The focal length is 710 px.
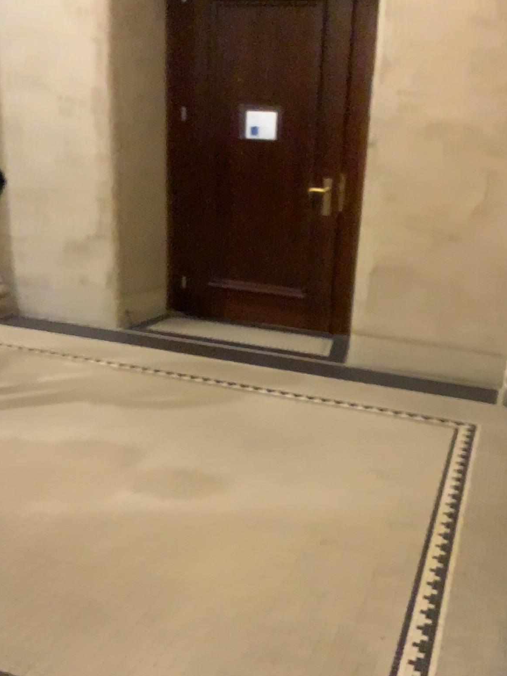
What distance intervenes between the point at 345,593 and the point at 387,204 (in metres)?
2.49

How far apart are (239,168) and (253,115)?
37 cm

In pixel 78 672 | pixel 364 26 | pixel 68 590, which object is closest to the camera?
pixel 78 672

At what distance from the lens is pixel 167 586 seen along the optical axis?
2.30m

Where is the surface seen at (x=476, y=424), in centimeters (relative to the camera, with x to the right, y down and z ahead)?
(116, 45, 365)

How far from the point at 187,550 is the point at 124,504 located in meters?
0.41

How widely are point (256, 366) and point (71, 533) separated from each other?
1.99 meters

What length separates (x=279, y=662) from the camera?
198cm

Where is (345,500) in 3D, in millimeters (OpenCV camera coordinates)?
(374, 664, 2867)

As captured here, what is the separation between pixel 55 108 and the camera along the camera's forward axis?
15.4ft

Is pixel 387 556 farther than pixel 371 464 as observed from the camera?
No

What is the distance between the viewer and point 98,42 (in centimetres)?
451

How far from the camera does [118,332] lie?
4908mm

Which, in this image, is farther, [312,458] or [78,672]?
[312,458]

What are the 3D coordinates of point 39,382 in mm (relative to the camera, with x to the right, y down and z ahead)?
(-1192, 248, 3978)

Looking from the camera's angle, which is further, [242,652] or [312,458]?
[312,458]

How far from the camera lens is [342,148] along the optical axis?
468cm

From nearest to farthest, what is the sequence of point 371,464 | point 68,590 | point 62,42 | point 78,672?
1. point 78,672
2. point 68,590
3. point 371,464
4. point 62,42

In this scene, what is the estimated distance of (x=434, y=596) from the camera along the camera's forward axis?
2282mm

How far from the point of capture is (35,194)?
16.1 ft

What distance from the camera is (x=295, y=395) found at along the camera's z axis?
393 centimetres

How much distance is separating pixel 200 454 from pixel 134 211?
238 centimetres

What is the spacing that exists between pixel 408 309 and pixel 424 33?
152 cm
